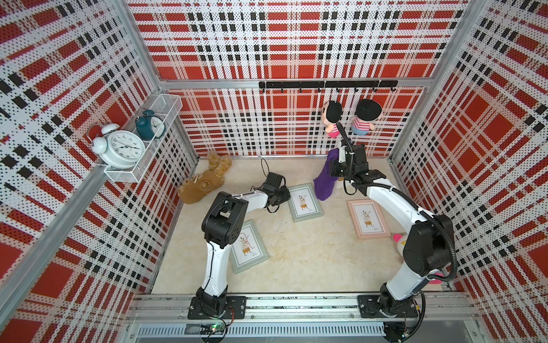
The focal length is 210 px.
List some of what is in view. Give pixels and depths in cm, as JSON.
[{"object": "brown plush toy", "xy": [192, 189], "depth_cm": 98.8}, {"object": "teal alarm clock", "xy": [149, 126], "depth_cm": 72.1}, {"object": "black hook rail", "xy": [373, 84], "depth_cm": 90.1}, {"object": "white wire shelf basket", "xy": [167, 107], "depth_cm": 92.1}, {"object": "doll with blue clothes", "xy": [367, 110], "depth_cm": 93.9}]
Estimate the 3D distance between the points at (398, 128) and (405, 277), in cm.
82.9
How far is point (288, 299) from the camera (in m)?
0.78
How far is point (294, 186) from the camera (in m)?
1.09
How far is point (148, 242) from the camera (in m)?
0.86
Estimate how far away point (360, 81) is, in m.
0.92
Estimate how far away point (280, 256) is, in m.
0.87
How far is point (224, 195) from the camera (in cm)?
60.2
